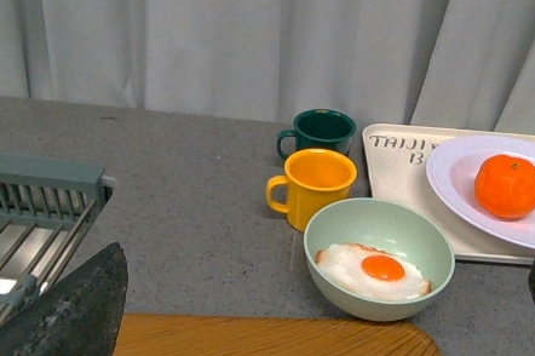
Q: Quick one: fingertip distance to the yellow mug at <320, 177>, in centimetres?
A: 43.1
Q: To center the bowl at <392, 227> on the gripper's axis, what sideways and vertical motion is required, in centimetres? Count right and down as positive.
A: [10.2, 21.9]
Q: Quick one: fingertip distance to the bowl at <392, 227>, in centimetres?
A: 39.2
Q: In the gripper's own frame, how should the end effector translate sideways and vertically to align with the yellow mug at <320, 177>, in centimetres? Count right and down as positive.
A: [3.4, 20.3]
